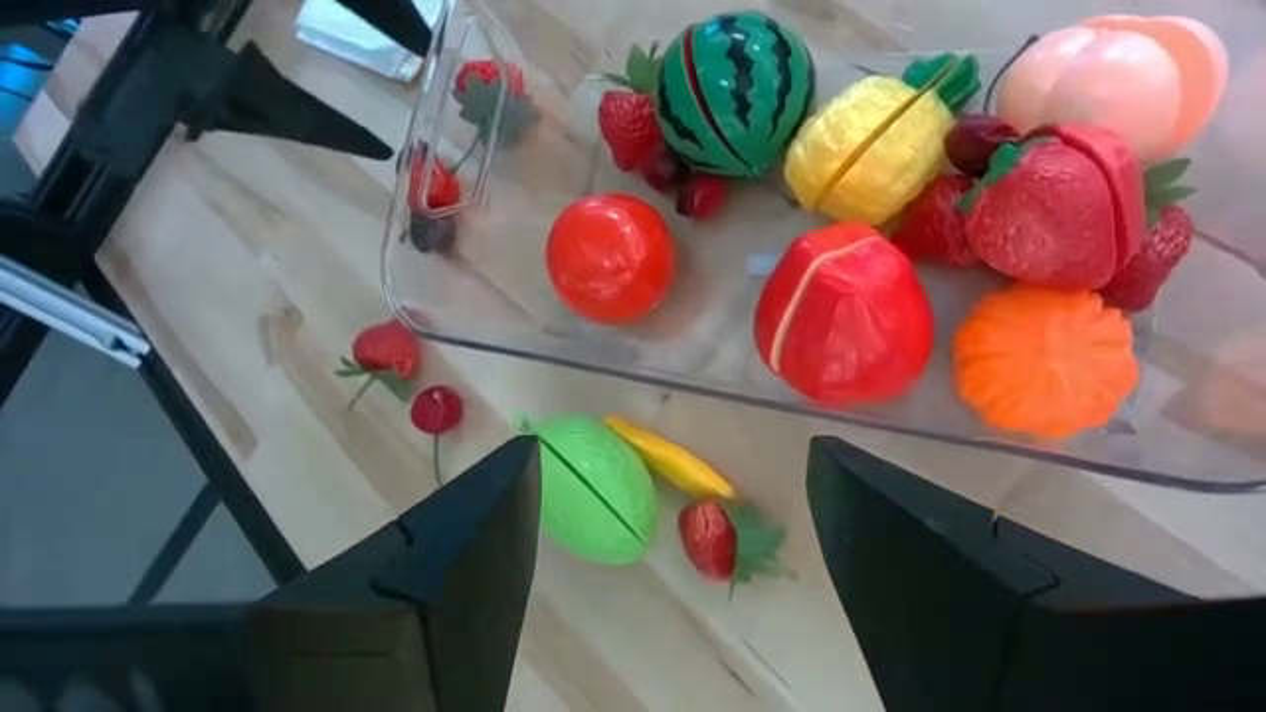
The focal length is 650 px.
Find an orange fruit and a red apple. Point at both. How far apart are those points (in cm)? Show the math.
Orange fruit: pixel (1045, 356), depth ≈ 19.7 cm
Red apple: pixel (843, 307), depth ≈ 20.7 cm
Offset across the image ≈ 6.2 cm
Depth offset = 20.7 − 19.7 = 1.0 cm
Total distance = √(offset across the image² + depth offset²) = √(6.2² + 1.0²) = 6.3 cm
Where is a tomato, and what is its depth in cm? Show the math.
Location: (608, 258)
Edge pixels: (544, 259), (675, 259)
Size in pixels = 675 − 544 = 131 px
Actual size ≈ 5.4 cm
Depth = focal length × actual size ÷ size in pixels = 650 × 5.4 ÷ 131 = 26.8 cm
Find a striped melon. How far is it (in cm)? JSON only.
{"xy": [736, 72], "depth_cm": 24.0}
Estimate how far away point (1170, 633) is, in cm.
4.7
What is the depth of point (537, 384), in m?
0.31
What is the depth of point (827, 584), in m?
0.25
